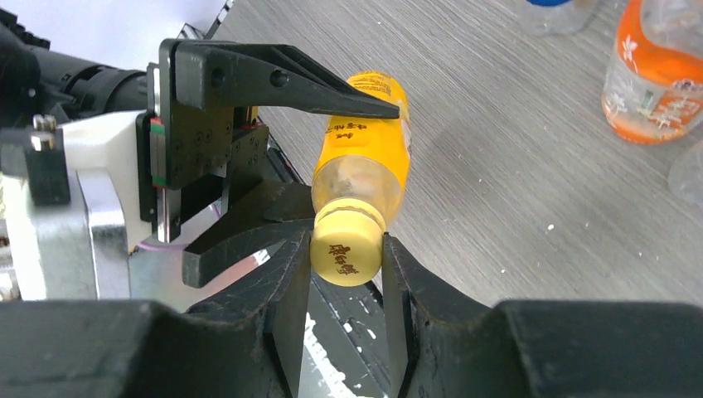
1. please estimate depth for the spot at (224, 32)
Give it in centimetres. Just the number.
61.2
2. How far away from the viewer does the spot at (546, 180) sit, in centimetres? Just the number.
34.3
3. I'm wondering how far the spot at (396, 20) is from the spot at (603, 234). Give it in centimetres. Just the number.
32.6
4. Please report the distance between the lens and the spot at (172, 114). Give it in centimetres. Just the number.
13.9
